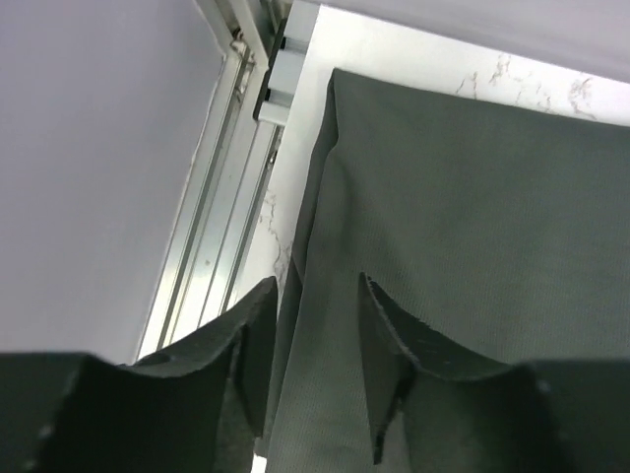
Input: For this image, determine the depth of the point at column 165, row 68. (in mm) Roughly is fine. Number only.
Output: 171
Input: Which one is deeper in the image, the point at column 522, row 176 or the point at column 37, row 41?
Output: point at column 522, row 176
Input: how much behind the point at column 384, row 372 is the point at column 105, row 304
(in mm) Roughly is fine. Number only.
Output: 89
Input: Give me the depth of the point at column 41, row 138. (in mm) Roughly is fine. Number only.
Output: 118
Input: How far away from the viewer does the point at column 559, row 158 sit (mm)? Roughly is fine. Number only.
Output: 176
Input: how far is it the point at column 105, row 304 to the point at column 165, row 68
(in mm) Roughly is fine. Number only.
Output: 111
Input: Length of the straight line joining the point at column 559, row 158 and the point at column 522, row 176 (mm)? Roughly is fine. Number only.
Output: 19
